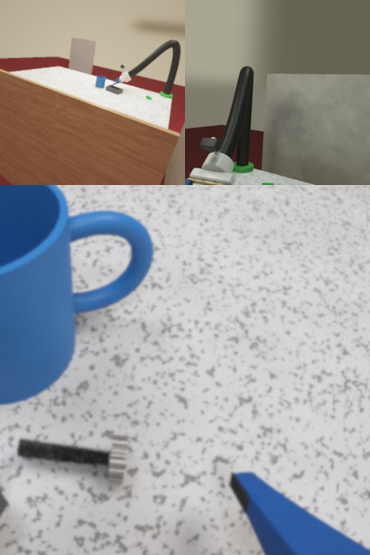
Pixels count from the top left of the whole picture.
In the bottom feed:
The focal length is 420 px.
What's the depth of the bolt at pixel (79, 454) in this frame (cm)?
About 15.2cm.
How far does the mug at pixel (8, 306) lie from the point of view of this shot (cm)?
About 12.5cm.
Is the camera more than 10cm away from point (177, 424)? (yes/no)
Yes.
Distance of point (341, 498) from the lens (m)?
About 0.175m.
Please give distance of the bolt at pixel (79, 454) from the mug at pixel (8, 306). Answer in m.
About 0.062m.
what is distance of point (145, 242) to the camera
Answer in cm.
About 16.5cm.
